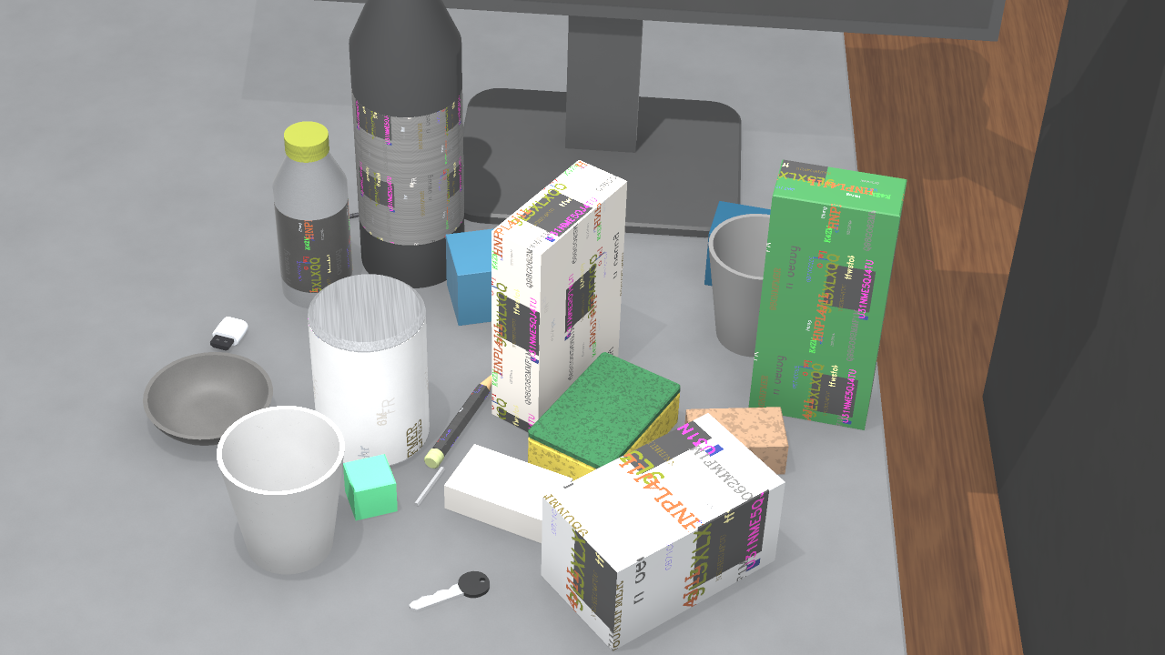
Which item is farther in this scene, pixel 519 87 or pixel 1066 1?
pixel 1066 1

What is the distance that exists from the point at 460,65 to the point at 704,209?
246 millimetres

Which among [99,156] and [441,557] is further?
[99,156]

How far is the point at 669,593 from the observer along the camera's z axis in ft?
3.90

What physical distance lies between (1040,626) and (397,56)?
106.6cm

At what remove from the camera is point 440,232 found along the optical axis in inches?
55.59

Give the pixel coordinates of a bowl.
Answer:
(205, 396)

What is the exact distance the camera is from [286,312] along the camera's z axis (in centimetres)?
141.3

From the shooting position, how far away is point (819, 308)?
127.9 centimetres

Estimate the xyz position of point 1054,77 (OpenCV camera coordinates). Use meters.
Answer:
(0.501, -0.265, 2.115)

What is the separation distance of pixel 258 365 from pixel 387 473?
140 millimetres

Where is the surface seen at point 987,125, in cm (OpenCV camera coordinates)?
(58.4, -29.1, 286.8)

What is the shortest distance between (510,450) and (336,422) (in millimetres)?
119

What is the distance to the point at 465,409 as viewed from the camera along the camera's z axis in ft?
4.36

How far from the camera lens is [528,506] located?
4.086 ft

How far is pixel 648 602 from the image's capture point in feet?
3.87

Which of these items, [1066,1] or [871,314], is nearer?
[871,314]

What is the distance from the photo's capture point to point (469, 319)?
1.41 meters
